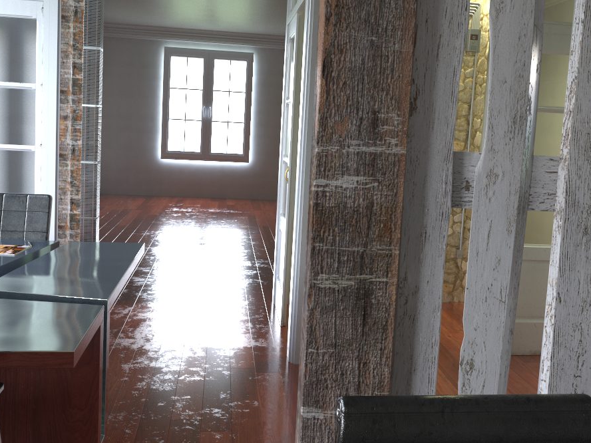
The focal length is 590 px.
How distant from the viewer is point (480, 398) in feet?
3.08

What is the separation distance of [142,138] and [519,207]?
32.7ft

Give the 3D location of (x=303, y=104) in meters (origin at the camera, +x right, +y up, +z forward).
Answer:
(0.04, 0.68, 3.38)

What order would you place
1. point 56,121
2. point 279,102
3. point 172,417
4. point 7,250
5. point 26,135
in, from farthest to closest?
point 279,102, point 26,135, point 56,121, point 7,250, point 172,417

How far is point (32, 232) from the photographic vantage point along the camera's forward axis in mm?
3634

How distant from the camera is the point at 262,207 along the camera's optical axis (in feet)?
32.9

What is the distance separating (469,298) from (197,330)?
3.07 metres

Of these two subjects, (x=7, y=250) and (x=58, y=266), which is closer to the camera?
(x=58, y=266)

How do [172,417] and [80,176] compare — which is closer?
[172,417]

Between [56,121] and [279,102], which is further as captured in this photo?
[279,102]

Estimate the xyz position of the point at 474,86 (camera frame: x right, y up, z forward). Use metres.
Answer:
(1.46, 1.10, 4.74)

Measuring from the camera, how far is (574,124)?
1217 millimetres

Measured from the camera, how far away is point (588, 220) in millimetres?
1257

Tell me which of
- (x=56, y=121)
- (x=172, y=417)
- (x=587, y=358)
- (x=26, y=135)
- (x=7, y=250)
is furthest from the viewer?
(x=26, y=135)

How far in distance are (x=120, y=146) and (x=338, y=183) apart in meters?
10.0

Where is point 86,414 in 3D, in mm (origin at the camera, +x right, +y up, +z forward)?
(-844, -774, 2448)

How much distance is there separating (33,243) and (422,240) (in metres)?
2.87

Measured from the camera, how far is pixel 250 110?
34.7 feet

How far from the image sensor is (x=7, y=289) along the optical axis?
8.44 ft

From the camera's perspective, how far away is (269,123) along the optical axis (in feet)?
35.3

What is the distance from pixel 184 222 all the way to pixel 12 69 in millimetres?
4039

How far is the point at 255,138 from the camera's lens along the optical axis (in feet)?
35.4

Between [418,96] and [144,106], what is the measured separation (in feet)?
32.5
